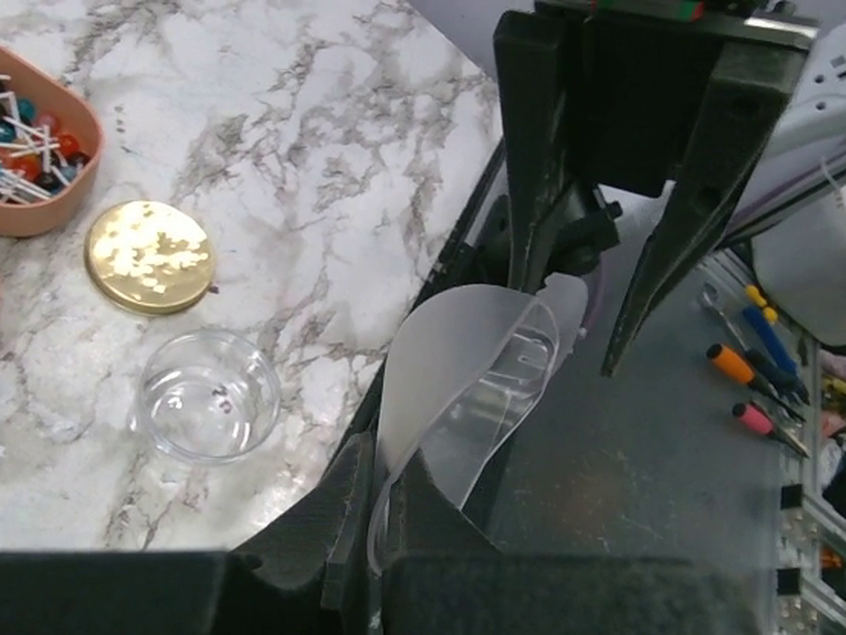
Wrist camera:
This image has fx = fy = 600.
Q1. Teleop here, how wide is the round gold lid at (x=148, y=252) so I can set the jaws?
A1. 3.2 inches

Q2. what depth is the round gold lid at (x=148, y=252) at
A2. 16.2 inches

